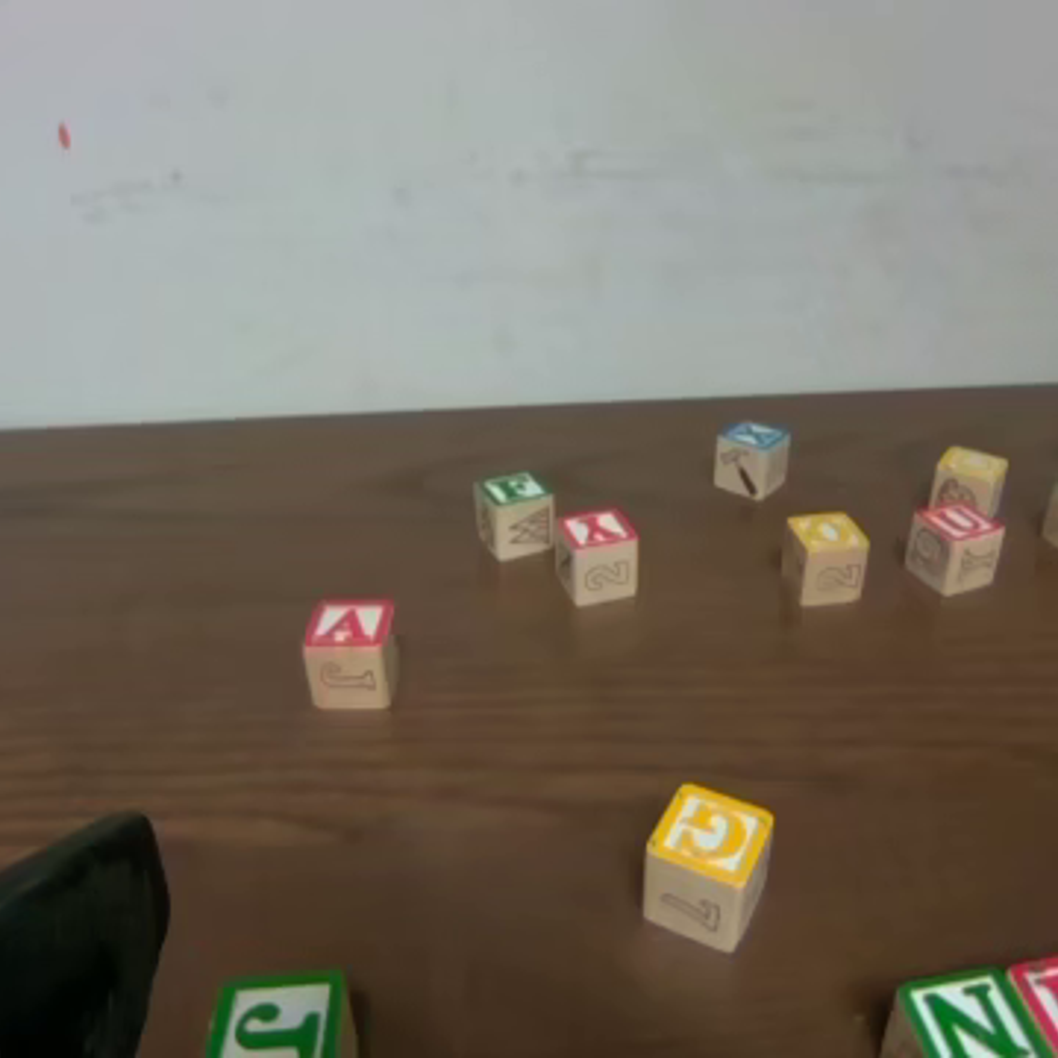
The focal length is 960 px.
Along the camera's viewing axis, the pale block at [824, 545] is 41.8 cm out.
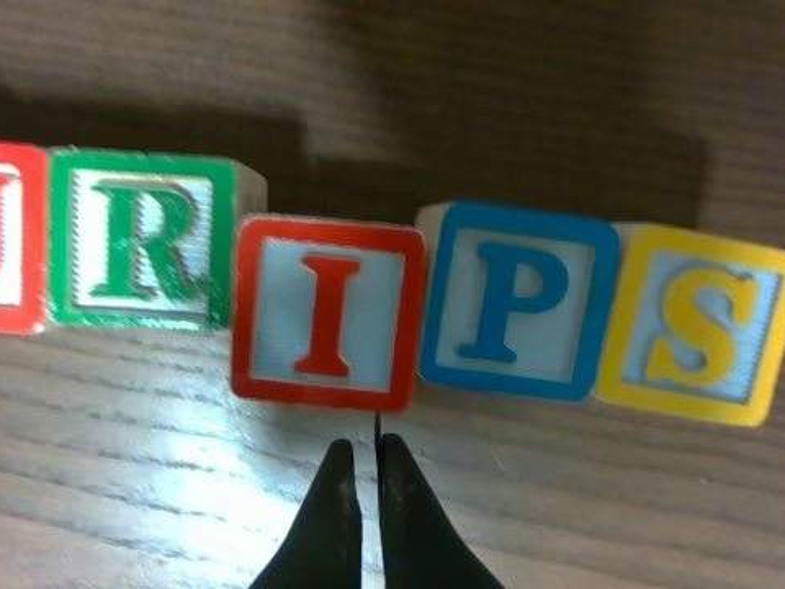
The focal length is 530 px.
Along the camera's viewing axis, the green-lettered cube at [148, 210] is 8.2 cm out.
